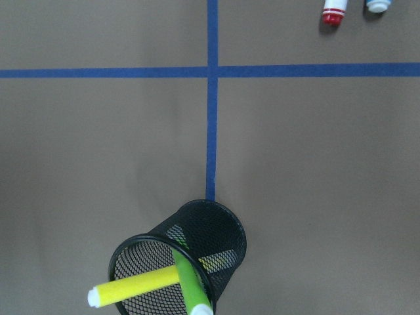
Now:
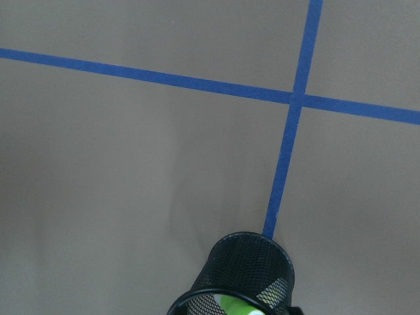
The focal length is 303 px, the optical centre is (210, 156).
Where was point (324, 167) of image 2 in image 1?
[245, 129]
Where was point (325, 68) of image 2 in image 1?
[230, 40]
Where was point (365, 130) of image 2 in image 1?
[273, 89]
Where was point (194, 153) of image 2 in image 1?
[140, 134]
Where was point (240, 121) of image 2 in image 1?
[171, 99]
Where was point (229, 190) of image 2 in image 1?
[173, 163]
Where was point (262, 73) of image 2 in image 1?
[181, 54]
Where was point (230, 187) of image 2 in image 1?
[173, 159]
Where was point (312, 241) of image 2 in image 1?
[248, 200]
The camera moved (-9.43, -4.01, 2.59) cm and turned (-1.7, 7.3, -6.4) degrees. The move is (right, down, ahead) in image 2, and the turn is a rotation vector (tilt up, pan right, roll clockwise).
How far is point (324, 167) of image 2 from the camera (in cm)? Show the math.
Match in image 1: (245, 129)
Lens distortion: small
Without the rotation = (245, 129) rotated by (1.7, -7.3, 6.4) degrees = (210, 122)
Shift in x = 210 - 324 = -114 px
Pixels from centre = 210 - 210 = 0 px
Depth = (focal length * move right - pixels from centre * move ahead) / shift = (303 * (-9.43) - 0 * 2.59) / (-114) = (-2857.29 - 0) / (-114) = -2857.29 / (-114) = 25.1 cm
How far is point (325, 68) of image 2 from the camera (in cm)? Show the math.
Match in image 1: (230, 40)
Lens distortion: small
Without the rotation = (230, 40) rotated by (1.7, -7.3, 6.4) degrees = (205, 31)
Shift in x = 205 - 325 = -120 px
Pixels from centre = 205 - 210 = -5 px
Depth = (focal length * move right - pixels from centre * move ahead) / shift = (303 * (-9.43) - (-5) * 2.59) / (-120) = (-2857.29 - (-12.95)) / (-120) = -2844.34 / (-120) = 23.7 cm
